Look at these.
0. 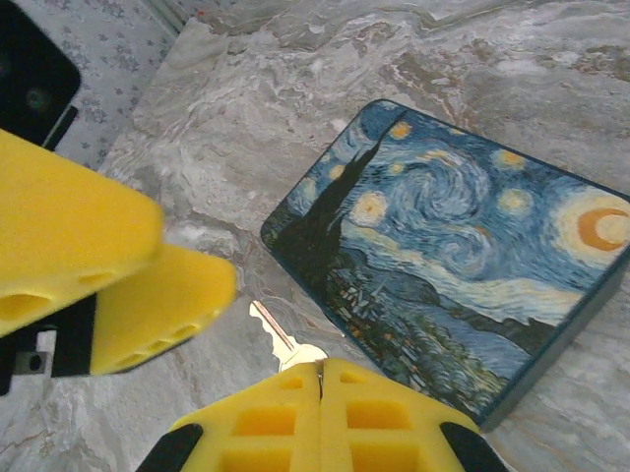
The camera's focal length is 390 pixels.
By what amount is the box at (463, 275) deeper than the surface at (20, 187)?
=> Around 11.0 centimeters.
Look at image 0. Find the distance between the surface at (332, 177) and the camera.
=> Around 25.0 centimeters.
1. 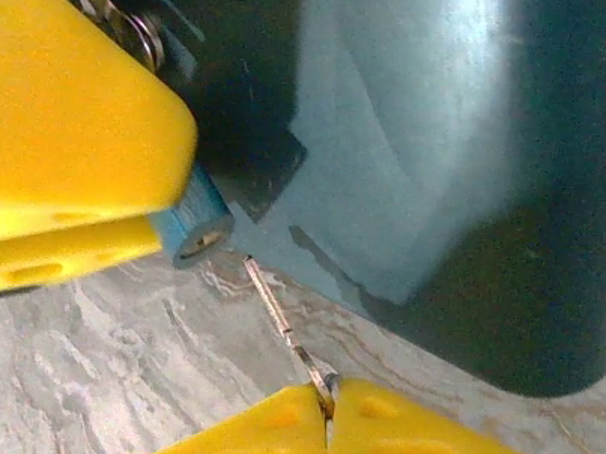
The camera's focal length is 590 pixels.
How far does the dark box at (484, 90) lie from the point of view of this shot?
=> Around 5.7 centimeters.
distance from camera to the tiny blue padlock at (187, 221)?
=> Around 8.8 centimeters.
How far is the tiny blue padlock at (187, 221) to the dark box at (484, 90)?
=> Around 4.8 centimeters.
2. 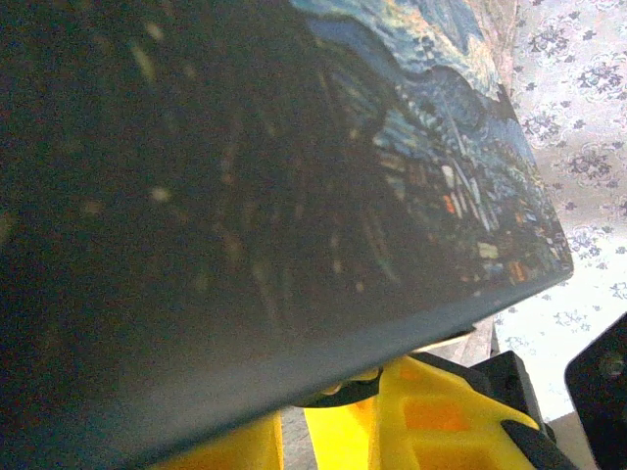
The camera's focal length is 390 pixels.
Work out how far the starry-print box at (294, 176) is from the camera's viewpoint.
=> Around 5.7 centimeters.
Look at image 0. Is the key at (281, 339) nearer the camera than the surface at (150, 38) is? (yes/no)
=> Yes.
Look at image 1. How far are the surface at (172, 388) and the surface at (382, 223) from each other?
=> Around 12.4 centimeters.
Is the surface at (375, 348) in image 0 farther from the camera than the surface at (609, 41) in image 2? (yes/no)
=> No.
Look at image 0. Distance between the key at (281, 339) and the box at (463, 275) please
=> Around 17.0 centimeters.
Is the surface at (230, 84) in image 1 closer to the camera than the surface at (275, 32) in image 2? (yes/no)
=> No.
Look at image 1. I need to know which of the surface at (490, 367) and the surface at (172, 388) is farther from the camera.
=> The surface at (172, 388).
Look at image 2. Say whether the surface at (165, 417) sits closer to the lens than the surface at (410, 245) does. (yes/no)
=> Yes.
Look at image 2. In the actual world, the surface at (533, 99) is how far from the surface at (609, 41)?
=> Around 10.5 centimeters.
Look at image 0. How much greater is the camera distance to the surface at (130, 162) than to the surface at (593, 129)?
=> Around 31.0 centimeters.
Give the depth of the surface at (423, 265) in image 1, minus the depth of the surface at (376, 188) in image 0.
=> -14.8 centimeters.
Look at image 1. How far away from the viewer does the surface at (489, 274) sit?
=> Around 7.3 centimeters.
